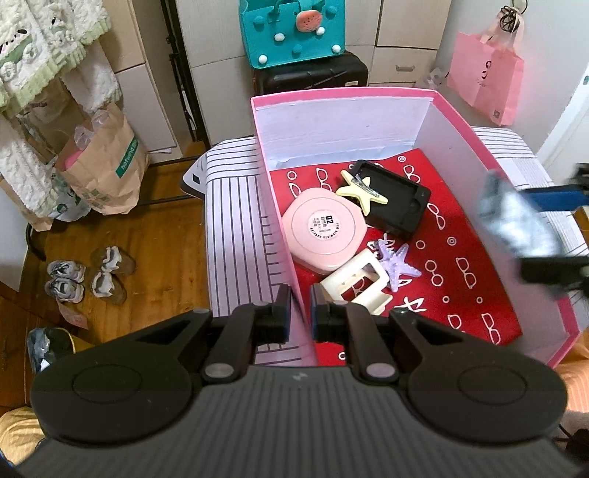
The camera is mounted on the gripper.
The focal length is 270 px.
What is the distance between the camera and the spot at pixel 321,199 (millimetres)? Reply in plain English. The range from the camera to the spot at pixel 321,199 is 255 mm.
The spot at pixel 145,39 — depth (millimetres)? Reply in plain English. The range from the camera to the spot at pixel 145,39 is 724 mm.
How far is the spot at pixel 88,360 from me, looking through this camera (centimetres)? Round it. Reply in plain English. The spot at pixel 88,360 is at a depth of 5 cm.
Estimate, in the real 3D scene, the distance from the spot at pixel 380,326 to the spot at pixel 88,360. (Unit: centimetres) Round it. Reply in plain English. Measured in 3D, the distance from the spot at pixel 380,326 to the spot at pixel 88,360 is 9 cm.
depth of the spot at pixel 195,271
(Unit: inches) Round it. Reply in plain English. The distance between the lens and the spot at pixel 195,271 is 37 in.
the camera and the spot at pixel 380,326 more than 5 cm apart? yes
